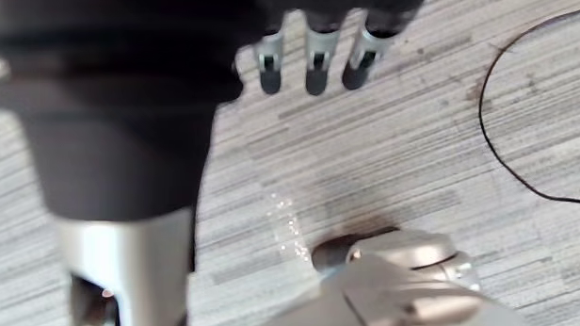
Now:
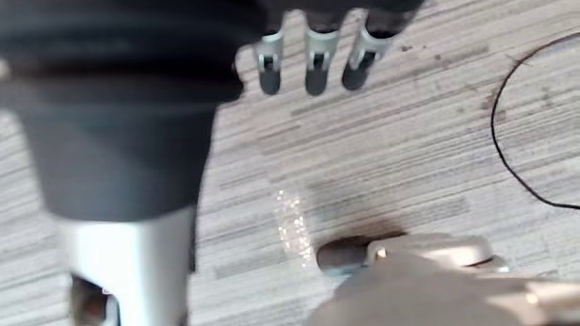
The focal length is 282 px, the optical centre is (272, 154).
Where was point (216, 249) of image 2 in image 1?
[212, 255]
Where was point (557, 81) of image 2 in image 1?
[542, 67]
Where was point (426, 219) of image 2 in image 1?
[417, 213]
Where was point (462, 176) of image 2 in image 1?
[451, 169]
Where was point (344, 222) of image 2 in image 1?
[337, 222]
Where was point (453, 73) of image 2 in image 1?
[436, 66]
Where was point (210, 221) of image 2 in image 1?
[205, 228]
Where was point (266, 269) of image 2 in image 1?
[264, 272]
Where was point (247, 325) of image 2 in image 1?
out of view
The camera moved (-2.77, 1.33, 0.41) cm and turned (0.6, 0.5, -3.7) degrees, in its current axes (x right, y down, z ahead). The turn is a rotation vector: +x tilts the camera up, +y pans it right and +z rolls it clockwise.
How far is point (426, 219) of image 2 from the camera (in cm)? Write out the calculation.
Match in image 1: (417, 213)
Lens distortion: small
Corrected for the turn = (417, 213) rotated by (-0.6, -0.5, 3.7) degrees = (410, 225)
Shift in x = 410 - 426 = -16 px
Pixels from centre = 410 - 272 = 138 px
Depth = (focal length * move right - pixels from centre * move ahead) / shift = (282 * (-2.77) - 138 * 0.41) / (-16) = (-781.14 - 56.58) / (-16) = -837.72 / (-16) = 52.4 cm
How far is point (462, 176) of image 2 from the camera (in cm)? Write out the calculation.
Match in image 1: (451, 169)
Lens distortion: small
Corrected for the turn = (451, 169) rotated by (-0.6, -0.5, 3.7) degrees = (446, 183)
Shift in x = 446 - 462 = -16 px
Pixels from centre = 446 - 272 = 174 px
Depth = (focal length * move right - pixels from centre * move ahead) / shift = (282 * (-2.77) - 174 * 0.41) / (-16) = (-781.14 - 71.34) / (-16) = -852.48 / (-16) = 53.3 cm
